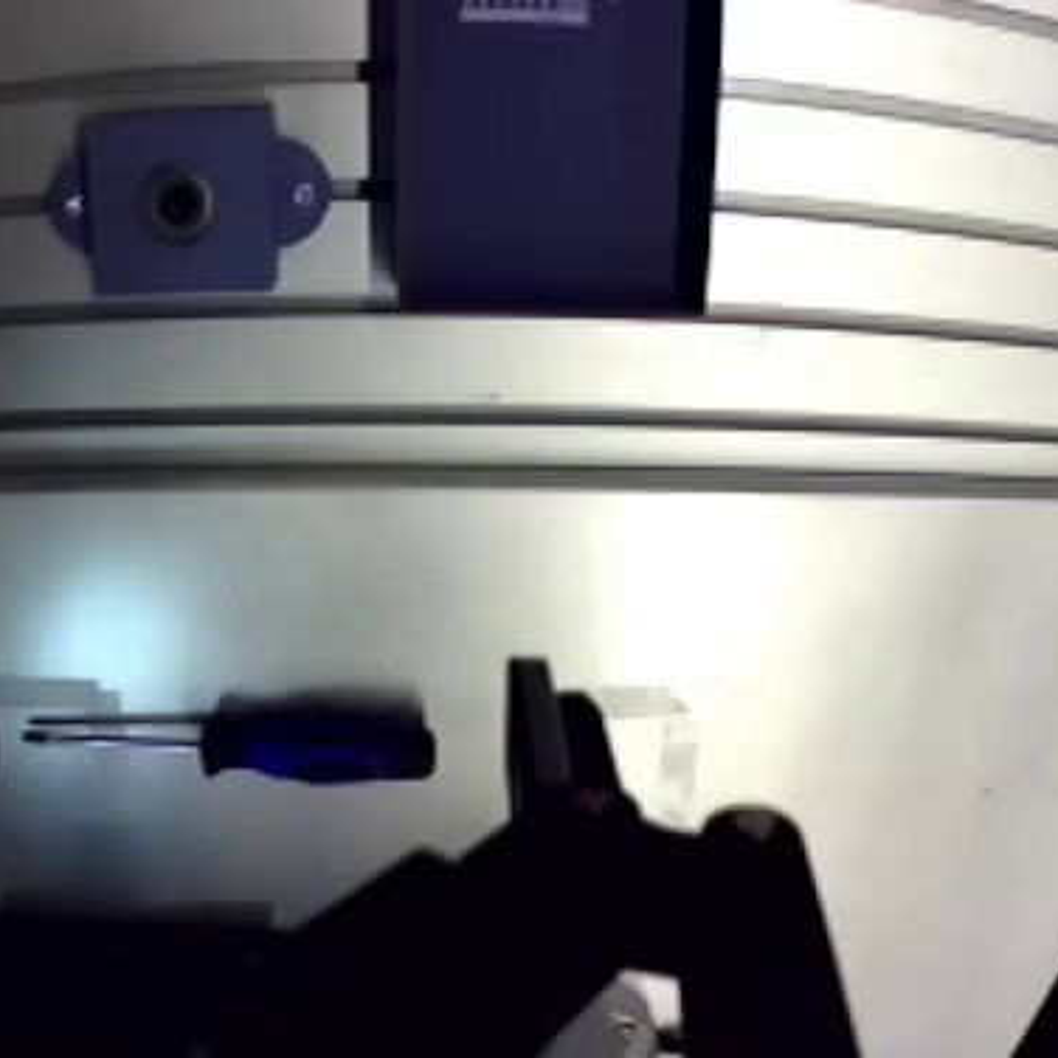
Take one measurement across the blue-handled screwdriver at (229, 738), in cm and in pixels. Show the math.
Actual size ≈ 3.7 cm
Opposite edges: (229, 696), (229, 769)
Apparent size = 769 - 696 = 73 px
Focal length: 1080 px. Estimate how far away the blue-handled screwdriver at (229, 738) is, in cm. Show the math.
Depth = focal length * actual size / apparent size = 1080 * 3.7 / 73 = 54.7 cm
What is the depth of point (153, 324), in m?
0.45
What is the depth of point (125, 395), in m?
0.47
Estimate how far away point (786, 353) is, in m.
0.46
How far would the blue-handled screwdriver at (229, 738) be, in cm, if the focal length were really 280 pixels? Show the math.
Depth = focal length * actual size / apparent size = 280 * 3.7 / 73 = 14.2 cm
